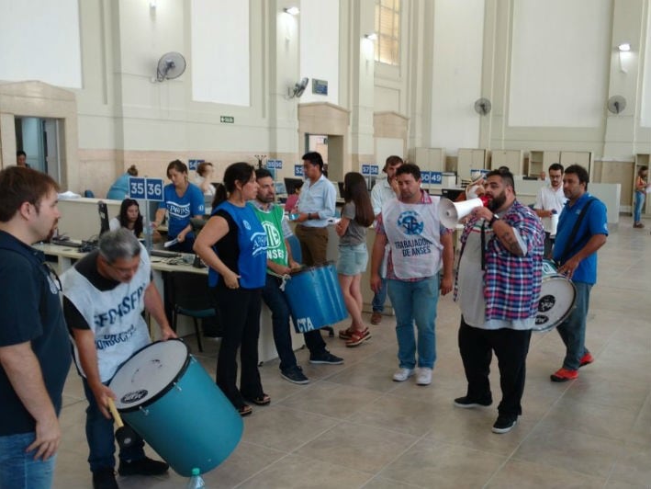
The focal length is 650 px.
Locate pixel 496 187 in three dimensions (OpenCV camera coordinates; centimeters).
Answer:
(98, -32, 375)

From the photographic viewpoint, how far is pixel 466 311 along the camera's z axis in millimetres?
3930

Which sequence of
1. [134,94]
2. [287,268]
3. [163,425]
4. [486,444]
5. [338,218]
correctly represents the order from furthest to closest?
[134,94] > [338,218] > [287,268] > [486,444] > [163,425]

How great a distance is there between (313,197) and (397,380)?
6.36ft

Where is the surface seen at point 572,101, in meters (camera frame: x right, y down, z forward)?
(7.19, -4.16, 19.05)

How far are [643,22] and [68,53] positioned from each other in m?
15.3

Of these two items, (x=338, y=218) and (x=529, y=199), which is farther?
(x=529, y=199)

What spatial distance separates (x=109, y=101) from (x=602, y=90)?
14.1 m

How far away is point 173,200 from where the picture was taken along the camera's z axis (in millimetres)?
6366

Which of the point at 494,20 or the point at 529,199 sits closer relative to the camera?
the point at 529,199

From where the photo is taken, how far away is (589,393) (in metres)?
4.63

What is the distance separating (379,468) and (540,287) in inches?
55.2

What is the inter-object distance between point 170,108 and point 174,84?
0.45 m

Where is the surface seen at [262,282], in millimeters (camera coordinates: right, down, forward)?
(-391, 235, 4035)

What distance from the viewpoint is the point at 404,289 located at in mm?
4661

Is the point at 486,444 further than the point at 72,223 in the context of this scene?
No

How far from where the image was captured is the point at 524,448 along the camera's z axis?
3772 mm

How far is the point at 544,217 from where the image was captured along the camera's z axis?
8.01 m

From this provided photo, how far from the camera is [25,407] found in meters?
1.93

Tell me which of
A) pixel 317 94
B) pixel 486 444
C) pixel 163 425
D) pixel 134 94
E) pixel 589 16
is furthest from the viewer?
pixel 589 16

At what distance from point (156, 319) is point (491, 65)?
61.4 ft

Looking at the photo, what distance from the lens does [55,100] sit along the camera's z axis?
32.2ft

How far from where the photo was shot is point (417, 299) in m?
4.64
